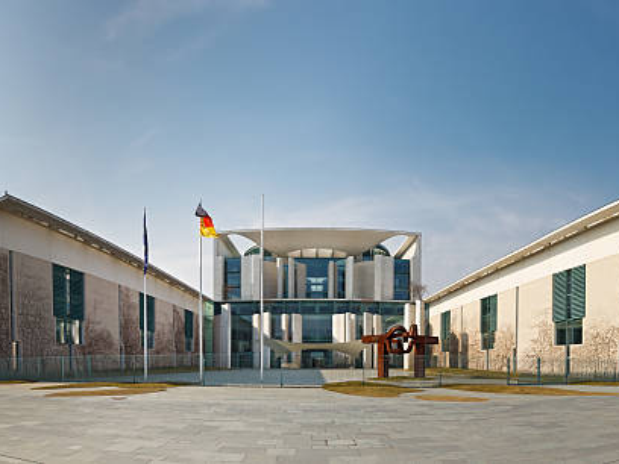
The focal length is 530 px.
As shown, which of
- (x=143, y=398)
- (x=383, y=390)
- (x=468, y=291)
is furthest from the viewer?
(x=468, y=291)

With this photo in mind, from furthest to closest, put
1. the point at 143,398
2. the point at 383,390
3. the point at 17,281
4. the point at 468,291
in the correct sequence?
the point at 468,291
the point at 17,281
the point at 383,390
the point at 143,398

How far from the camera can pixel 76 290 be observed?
44.8 metres

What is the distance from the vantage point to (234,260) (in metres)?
74.2

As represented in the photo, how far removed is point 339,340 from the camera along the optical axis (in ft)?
223

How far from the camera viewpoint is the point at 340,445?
419 inches

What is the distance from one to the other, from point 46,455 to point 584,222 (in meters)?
38.4

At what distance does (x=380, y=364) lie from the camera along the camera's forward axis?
3866cm

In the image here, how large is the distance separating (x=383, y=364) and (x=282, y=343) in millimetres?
30112

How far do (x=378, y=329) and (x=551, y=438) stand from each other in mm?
58244

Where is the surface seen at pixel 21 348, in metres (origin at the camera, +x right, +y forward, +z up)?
(-20.36, 37.61, -8.24)

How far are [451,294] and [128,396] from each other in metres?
54.5

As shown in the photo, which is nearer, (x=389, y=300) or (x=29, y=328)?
(x=29, y=328)

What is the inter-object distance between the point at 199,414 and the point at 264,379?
21266 mm

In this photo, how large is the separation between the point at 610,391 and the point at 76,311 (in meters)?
39.0

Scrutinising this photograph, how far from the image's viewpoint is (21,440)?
11196 millimetres

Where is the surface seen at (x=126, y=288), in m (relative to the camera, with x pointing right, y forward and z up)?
(-18.95, 54.94, -5.92)

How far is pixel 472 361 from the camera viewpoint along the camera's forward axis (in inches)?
2296

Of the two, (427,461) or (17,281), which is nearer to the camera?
(427,461)

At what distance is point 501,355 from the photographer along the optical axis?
5156cm

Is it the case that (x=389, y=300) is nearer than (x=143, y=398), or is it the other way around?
(x=143, y=398)

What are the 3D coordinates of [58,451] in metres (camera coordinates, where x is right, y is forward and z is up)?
(-4.78, 10.11, -4.18)

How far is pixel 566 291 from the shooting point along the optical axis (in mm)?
41419
